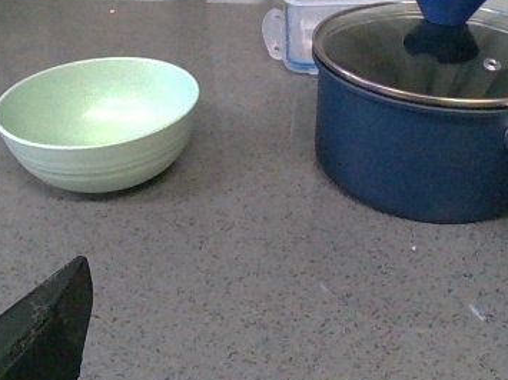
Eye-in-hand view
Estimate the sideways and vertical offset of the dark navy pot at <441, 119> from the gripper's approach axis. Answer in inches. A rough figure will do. right by 3, then down by 3
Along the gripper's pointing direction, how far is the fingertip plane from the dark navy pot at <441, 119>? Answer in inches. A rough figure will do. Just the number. 8
